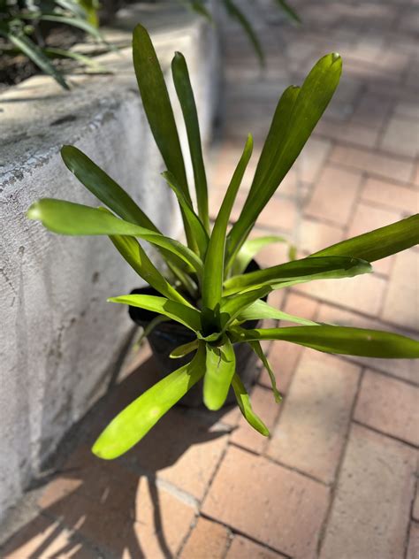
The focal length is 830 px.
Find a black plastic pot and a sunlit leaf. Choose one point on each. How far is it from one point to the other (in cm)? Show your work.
Black plastic pot: at (185, 335), depth: about 107.0 cm
Sunlit leaf: at (220, 236), depth: about 94.9 cm
Gap across the image: about 12.9 cm
Depth gap = 107.0 - 94.9 = 12.1 cm
Distance = sqrt(gap across the image^2 + depth gap^2) = sqrt(12.9^2 + 12.1^2) = 17.7 cm
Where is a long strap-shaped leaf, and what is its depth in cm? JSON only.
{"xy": [159, 110], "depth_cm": 101.5}
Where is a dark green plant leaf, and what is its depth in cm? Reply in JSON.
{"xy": [288, 140], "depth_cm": 97.0}
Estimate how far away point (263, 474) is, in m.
1.128
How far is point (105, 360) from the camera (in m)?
1.244
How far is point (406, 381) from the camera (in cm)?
124.2
